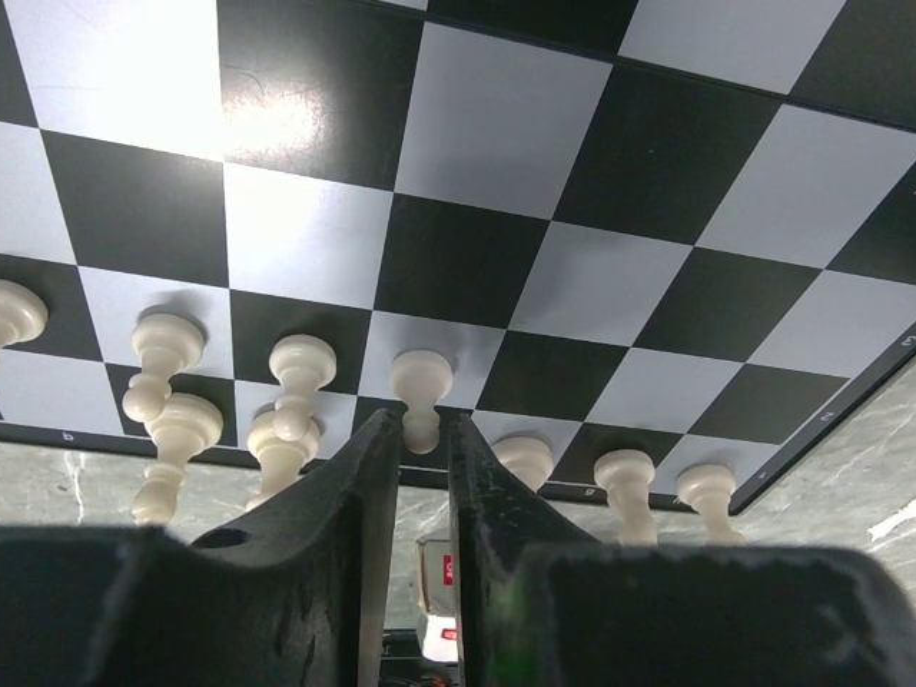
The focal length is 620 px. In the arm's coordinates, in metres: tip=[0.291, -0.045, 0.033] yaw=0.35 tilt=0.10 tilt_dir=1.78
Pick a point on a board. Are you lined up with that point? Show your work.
Board: at (667, 203)
Spot straight below the gripper: (424, 402)
Gap right in the picture: about 0.049 m
Gap up in the picture: about 0.053 m
Picture right, in the arm's axes = (cos(yaw), sin(yaw)) = (cos(0.35), sin(0.35)) = (0.939, 0.343)
Picture up, in the arm's axes = (-sin(yaw), cos(yaw)) = (-0.343, 0.939)
Move = gap right * picture right + gap up * picture up = 0.049 * (0.939, 0.343) + 0.053 * (-0.343, 0.939) = (0.028, 0.067) m
Goal = tip + move = (0.291, -0.045) + (0.028, 0.067) = (0.319, 0.022) m
Length of the move = sqrt(0.028^2 + 0.067^2) = 0.073 m
Lined up (within 0.02 m)? 0.073 >= 0.02, so no
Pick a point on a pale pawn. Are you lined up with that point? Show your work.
Pale pawn: at (2, 307)
Spot straight below the gripper: (424, 402)
Gap right in the picture: about -0.090 m
Gap up in the picture: about 0.032 m
Picture right, in the arm's axes = (cos(yaw), sin(yaw)) = (cos(0.35), sin(0.35)) = (0.939, 0.343)
Picture up, in the arm's axes = (-sin(yaw), cos(yaw)) = (-0.343, 0.939)
Move = gap right * picture right + gap up * picture up = -0.090 * (0.939, 0.343) + 0.032 * (-0.343, 0.939) = (-0.095, -0.001) m
Goal = tip + move = (0.291, -0.045) + (-0.095, -0.001) = (0.196, -0.046) m
Length of the move = sqrt((-0.095)^2 + (-0.001)^2) = 0.095 m
Lined up (within 0.02 m)? 0.095 >= 0.02, so no
